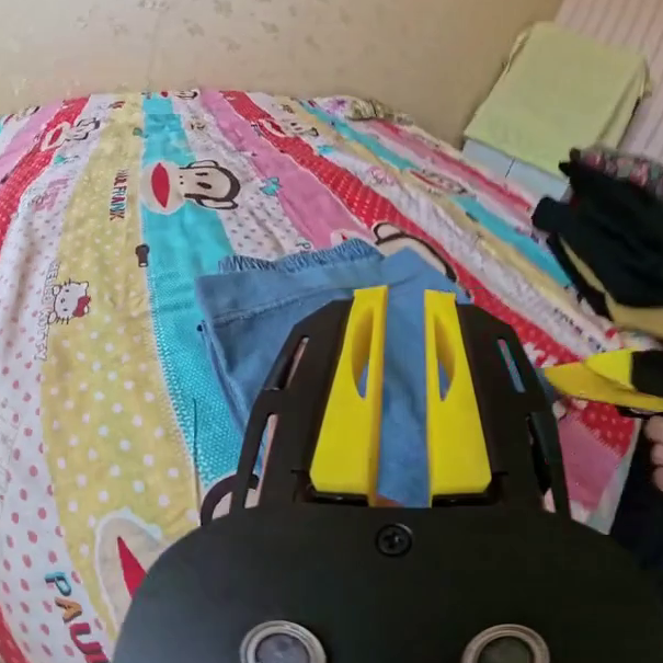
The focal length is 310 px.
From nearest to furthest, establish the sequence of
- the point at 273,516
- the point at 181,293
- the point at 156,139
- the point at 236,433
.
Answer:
the point at 273,516, the point at 236,433, the point at 181,293, the point at 156,139

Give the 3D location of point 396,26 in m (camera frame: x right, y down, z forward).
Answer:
(0.273, -1.878, 1.302)

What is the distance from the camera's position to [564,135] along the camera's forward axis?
1563 millimetres

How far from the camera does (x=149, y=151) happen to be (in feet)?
2.081

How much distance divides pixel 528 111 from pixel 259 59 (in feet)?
6.840

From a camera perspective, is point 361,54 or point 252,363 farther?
point 361,54

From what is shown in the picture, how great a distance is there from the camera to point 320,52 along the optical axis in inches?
51.38

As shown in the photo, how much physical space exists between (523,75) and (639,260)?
251.5 centimetres

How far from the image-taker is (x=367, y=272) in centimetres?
41.9

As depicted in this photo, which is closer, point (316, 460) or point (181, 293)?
point (316, 460)

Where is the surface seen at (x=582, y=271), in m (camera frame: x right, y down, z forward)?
(0.642, -0.148, 0.609)

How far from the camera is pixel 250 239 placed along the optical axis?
48.8 cm

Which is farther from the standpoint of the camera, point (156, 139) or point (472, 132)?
point (472, 132)

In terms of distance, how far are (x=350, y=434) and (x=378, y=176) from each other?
0.859m

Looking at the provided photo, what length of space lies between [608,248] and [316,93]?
5.720ft

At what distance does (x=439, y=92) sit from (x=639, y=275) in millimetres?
2209

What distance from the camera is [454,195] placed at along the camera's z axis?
33.60 inches

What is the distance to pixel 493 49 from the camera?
1.618 m

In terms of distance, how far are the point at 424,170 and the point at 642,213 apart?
772 millimetres

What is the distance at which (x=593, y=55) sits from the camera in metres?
1.145

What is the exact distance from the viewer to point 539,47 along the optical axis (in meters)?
1.460

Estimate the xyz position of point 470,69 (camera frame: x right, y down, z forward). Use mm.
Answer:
(996, -2107, 1729)

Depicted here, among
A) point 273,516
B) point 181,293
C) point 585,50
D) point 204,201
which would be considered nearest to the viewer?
point 273,516
